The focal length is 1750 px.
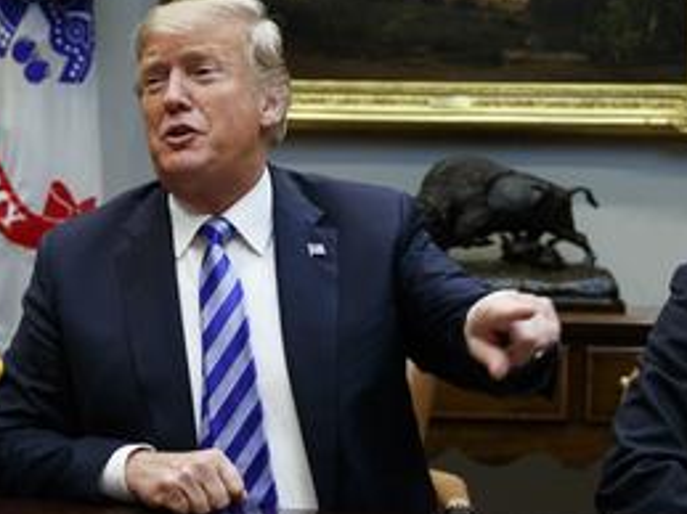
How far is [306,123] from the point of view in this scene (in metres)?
4.66

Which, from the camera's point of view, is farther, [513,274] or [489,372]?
[513,274]

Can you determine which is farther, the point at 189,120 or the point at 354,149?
the point at 354,149

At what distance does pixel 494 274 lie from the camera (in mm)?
4312

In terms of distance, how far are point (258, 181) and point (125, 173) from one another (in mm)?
2214

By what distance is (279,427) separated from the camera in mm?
2465

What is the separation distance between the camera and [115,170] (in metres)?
4.79

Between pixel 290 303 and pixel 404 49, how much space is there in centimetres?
229

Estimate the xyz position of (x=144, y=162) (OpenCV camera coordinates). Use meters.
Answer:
(-0.55, -0.26, 4.78)

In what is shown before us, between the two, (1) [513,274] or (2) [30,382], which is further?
(1) [513,274]

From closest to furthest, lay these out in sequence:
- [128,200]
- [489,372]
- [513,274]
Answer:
[489,372]
[128,200]
[513,274]

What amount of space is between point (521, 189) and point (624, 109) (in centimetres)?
55

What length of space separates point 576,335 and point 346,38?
1.09 m

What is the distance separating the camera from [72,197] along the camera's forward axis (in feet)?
14.9

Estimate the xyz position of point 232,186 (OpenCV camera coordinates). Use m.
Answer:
(-0.17, -0.10, 2.60)

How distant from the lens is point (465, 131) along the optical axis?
15.2ft

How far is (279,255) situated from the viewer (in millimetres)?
2549

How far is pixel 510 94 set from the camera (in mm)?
4664

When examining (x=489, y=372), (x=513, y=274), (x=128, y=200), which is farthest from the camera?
(x=513, y=274)

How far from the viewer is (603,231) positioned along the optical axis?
4.68 meters

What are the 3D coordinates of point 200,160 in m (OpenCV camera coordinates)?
(-0.21, -0.14, 2.54)

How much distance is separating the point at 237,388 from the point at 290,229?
0.26 metres

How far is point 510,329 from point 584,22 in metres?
2.61
